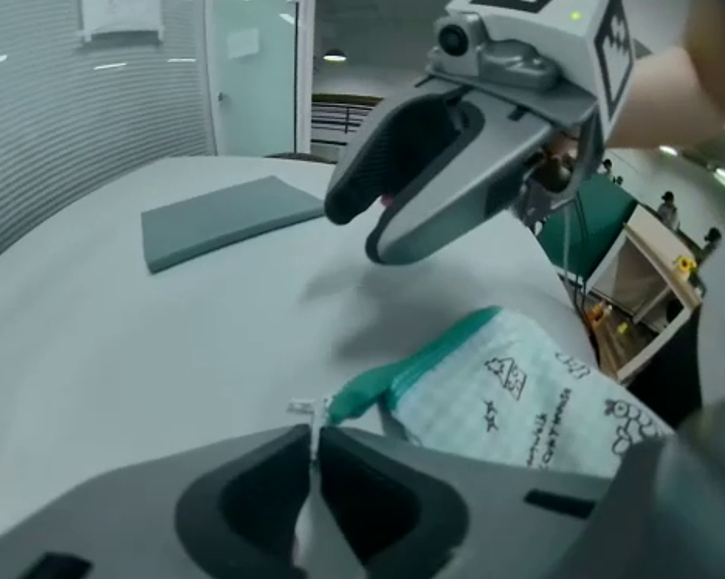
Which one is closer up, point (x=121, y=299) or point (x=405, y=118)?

Point (x=405, y=118).

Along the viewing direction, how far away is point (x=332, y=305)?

About 17.9cm.

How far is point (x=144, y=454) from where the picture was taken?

About 7.3cm.

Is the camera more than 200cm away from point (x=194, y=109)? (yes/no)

No.

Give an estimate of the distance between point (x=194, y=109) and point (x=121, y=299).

About 119.2cm.

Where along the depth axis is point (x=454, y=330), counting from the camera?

About 15.5cm.

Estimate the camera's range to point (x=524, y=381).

About 12.4cm.

